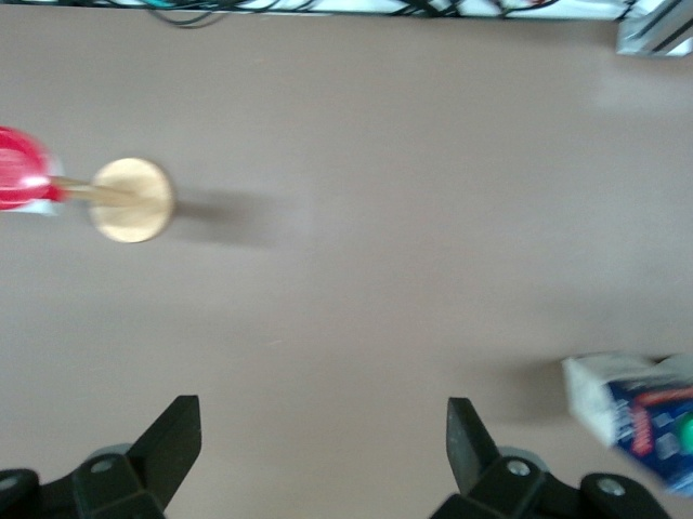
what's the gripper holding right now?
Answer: Nothing, the jaws are open and empty.
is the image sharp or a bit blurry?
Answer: a bit blurry overall
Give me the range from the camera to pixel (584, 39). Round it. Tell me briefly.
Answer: 53 cm from the camera.
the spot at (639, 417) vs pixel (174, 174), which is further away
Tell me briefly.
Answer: It would be pixel (174, 174).
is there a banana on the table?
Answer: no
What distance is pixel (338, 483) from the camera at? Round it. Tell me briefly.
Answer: It's about 58 cm away.
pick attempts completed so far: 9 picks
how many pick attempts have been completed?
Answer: 9 picks have been completed so far.
